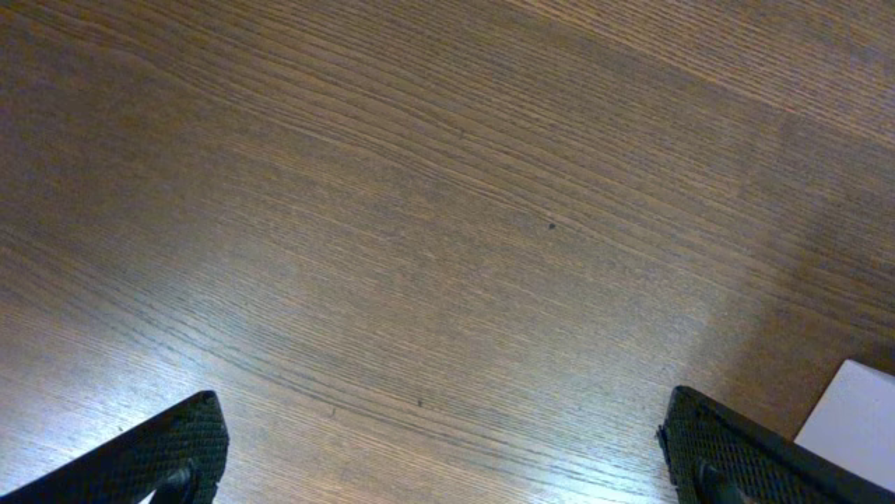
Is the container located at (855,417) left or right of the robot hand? Right.
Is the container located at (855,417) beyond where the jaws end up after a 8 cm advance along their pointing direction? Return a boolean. True
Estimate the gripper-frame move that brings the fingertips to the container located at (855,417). Right: 22.7 cm, down: 12.0 cm, forward: 11.5 cm.
